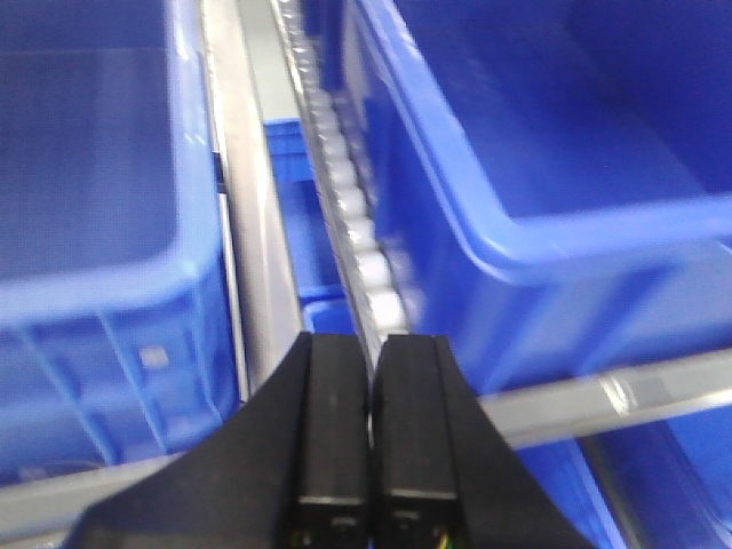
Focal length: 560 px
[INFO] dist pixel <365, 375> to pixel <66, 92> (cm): 50.8
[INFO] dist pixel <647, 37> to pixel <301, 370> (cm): 63.2
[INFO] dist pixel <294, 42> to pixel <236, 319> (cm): 36.8
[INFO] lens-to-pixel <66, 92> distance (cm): 51.0
